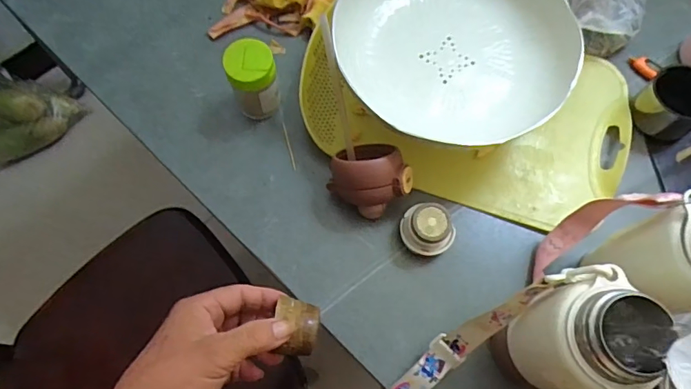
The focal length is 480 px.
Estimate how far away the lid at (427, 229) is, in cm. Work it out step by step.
Opposite edges: (398, 229), (455, 229)
Physical size ≈ 5.7 cm
Apparent size = 455 − 398 = 57 px
Distance = focal length × physical size / apparent size = 480 × 5.7 / 57 = 48.0 cm
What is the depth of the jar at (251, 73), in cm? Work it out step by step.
Opposite edges: (240, 39), (268, 118)
Physical size ≈ 9.1 cm
Apparent size = √((268 − 240)² + (118 − 39)²) = 84 px
Distance = focal length × physical size / apparent size = 480 × 9.1 / 84 = 52.0 cm
